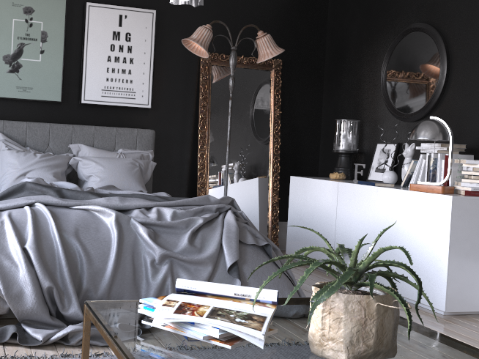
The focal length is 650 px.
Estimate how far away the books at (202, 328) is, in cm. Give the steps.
Endpoints: (143, 319), (262, 340)
Actual size ≈ 36.8 cm
Size in pixels = sqrt((262 - 143)^2 + (340 - 319)^2) = 121 px
Distance = focal length * actual size / size in pixels = 650 * 36.8 / 121 = 197.7 cm
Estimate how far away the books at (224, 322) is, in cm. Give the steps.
Endpoints: (138, 309), (275, 331)
Actual size ≈ 42.1 cm
Size in pixels = sqrt((275 - 138)^2 + (331 - 309)^2) = 139 px
Distance = focal length * actual size / size in pixels = 650 * 42.1 / 139 = 196.9 cm
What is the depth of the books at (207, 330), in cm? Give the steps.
Endpoints: (141, 320), (263, 347)
Actual size ≈ 37.6 cm
Size in pixels = sqrt((263 - 141)^2 + (347 - 320)^2) = 125 px
Distance = focal length * actual size / size in pixels = 650 * 37.6 / 125 = 195.5 cm
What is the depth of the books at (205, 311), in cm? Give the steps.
Endpoints: (147, 314), (263, 344)
Actual size ≈ 35.4 cm
Size in pixels = sqrt((263 - 147)^2 + (344 - 314)^2) = 120 px
Distance = focal length * actual size / size in pixels = 650 * 35.4 / 120 = 191.8 cm
